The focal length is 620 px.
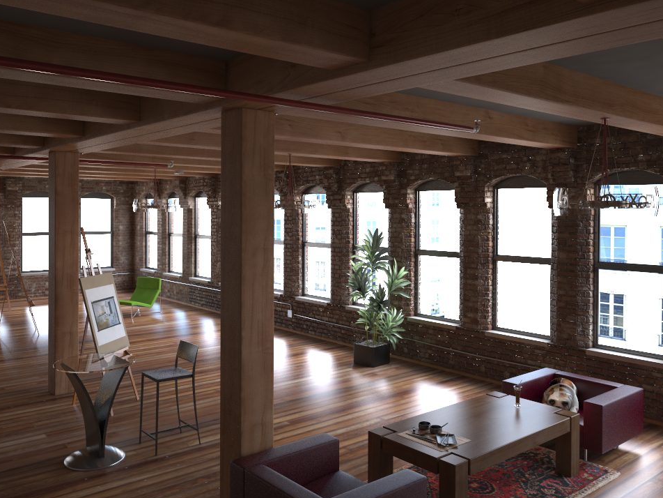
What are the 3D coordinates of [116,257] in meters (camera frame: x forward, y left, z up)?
(17.73, 6.14, -0.22)

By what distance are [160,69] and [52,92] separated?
1488 millimetres

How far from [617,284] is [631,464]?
228 centimetres

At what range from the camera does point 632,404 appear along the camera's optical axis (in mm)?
6035

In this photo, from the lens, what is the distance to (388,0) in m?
3.00

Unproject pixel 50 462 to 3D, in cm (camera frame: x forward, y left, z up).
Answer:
(586, 260, -197)

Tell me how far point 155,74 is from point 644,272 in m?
5.86

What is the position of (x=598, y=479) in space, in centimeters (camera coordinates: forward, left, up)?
(547, -233, -200)

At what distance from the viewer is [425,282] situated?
9.67 m

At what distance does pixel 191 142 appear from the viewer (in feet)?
24.0

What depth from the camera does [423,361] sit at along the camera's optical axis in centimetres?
953

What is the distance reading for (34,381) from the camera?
859 centimetres

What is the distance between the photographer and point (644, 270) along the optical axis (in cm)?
708

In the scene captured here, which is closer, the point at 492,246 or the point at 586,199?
the point at 586,199

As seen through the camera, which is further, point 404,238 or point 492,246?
point 404,238

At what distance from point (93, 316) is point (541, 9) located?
245 inches

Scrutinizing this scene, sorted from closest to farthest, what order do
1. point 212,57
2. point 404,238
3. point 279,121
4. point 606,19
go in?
1. point 606,19
2. point 212,57
3. point 279,121
4. point 404,238

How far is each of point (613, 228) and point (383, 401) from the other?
3488 millimetres

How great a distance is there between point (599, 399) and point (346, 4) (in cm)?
454

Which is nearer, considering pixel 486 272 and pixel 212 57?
pixel 212 57

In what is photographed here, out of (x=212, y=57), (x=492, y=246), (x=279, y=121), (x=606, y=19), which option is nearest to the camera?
(x=606, y=19)

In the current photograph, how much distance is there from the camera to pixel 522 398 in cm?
600

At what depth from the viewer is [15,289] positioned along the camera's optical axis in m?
16.1
